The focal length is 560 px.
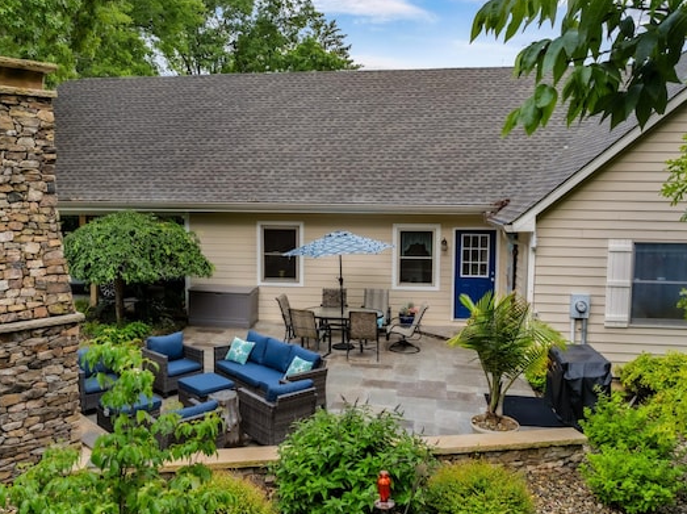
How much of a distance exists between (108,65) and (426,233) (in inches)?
605

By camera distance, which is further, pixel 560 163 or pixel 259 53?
pixel 259 53

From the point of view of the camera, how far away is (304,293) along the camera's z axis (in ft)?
42.5

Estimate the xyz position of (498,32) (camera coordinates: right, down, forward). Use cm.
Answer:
(56, -82, 210)

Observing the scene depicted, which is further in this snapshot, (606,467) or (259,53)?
(259,53)

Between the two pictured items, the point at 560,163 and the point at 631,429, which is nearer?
the point at 631,429

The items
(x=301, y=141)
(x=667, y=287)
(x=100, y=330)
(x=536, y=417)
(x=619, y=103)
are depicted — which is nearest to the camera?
(x=619, y=103)

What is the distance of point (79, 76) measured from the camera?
69.2 feet

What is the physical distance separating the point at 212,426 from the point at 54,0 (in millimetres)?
11678

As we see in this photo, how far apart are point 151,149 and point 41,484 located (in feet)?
39.4

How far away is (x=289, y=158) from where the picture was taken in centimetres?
1357

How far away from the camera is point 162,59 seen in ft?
83.0

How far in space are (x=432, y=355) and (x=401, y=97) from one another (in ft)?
25.4

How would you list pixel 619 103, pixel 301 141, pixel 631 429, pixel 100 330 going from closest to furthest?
pixel 619 103 < pixel 631 429 < pixel 100 330 < pixel 301 141

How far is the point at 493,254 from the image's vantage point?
12.3 m

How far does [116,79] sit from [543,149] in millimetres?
12125

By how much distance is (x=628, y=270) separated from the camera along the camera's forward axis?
900cm

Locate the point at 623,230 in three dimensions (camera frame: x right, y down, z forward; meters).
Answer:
(4.35, -0.41, 8.98)

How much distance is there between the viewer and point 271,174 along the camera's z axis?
13118 mm

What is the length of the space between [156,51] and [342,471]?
2371cm

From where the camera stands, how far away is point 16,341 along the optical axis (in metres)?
5.64

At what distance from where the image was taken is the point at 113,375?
7623 millimetres

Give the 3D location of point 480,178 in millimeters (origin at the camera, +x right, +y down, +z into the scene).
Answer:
(2971, -1719, 12472)
